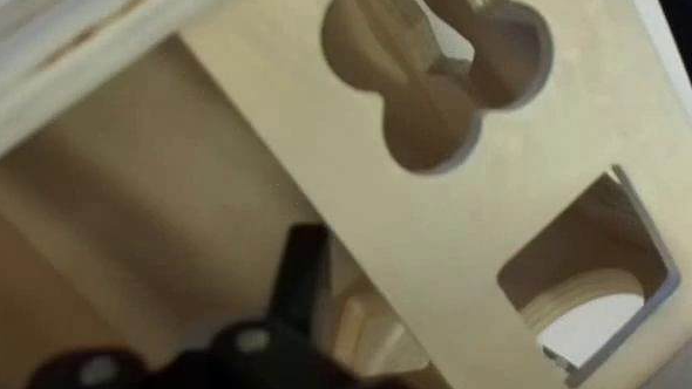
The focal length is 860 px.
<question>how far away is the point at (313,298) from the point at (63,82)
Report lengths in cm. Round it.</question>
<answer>5</answer>
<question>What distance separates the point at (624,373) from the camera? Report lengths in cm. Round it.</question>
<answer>18</answer>
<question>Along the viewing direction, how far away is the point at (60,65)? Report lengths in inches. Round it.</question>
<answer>5</answer>
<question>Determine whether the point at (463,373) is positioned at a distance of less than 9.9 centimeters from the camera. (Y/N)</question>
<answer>N</answer>
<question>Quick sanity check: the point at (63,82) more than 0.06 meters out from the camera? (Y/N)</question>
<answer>Y</answer>
